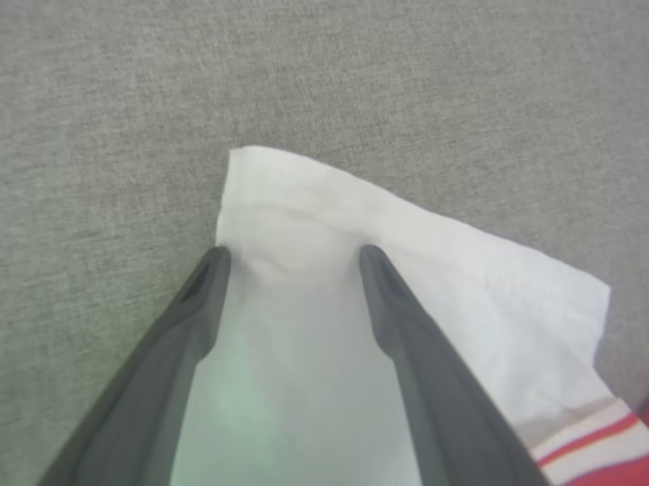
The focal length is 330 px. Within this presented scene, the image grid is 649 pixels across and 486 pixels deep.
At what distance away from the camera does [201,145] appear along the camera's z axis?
11.3 centimetres

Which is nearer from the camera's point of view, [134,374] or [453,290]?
[134,374]

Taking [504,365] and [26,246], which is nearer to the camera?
[26,246]

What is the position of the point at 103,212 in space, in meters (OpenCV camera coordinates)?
(-0.073, -0.010, 0.104)

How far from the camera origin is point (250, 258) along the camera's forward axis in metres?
0.115

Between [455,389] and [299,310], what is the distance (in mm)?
63

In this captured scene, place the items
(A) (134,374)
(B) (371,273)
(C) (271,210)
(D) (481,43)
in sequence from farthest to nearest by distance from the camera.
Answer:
(D) (481,43) → (C) (271,210) → (B) (371,273) → (A) (134,374)

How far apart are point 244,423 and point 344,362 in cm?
3.8

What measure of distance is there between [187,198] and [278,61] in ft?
0.207

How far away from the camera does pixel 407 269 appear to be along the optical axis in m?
0.125

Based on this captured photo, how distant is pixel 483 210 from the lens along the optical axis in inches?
5.24

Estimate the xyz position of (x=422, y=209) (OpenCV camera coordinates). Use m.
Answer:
(0.037, -0.013, 0.127)

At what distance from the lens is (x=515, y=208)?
0.448 ft

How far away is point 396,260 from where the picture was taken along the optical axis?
0.124 meters

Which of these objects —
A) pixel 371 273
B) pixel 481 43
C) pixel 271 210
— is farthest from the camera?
pixel 481 43

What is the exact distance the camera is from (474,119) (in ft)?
0.449

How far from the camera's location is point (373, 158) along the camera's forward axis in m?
0.125

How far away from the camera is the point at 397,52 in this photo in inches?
5.27

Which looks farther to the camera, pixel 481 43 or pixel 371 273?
pixel 481 43

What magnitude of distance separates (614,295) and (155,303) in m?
0.182

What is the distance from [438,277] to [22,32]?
0.177 m

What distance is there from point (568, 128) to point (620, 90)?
0.144 feet

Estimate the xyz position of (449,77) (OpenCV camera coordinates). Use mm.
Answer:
(52, -69, 137)
